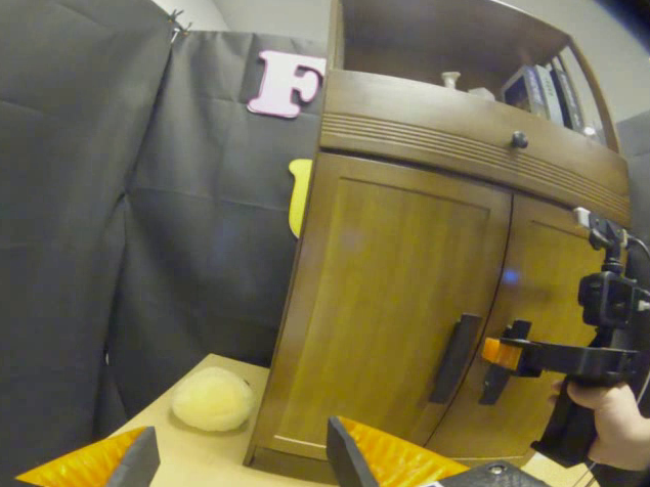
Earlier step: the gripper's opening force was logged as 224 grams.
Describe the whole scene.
A brown wooden cabinet with two doors, a drawer and an open shelf stands in front of dark fabric with colourful letters on it. A pale yellow, rounded object sits on a light surface to its left. Orange-tipped gripper jaws show along the bottom, and a hand at the right holds another gripper near the door handles.

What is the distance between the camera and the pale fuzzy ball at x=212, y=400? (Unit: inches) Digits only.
21.8

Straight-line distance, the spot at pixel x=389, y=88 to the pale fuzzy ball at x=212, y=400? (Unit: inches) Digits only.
26.7

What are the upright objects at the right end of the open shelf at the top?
Books

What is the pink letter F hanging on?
The pink letter F is on the black cloth backdrop.

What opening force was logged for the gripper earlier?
224 grams

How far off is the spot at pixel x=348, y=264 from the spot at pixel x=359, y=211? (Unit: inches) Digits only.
2.8

